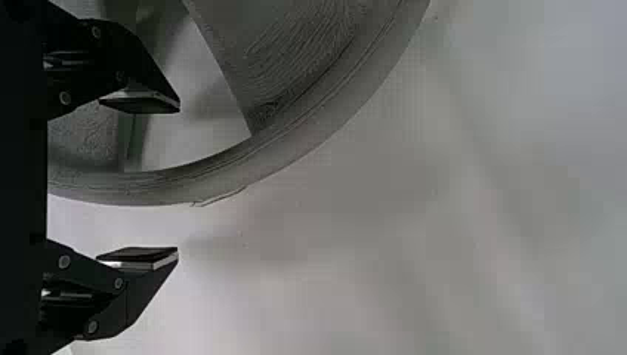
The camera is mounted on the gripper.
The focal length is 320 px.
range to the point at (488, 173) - 157 mm
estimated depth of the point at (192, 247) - 179 mm
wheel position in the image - (318, 123)
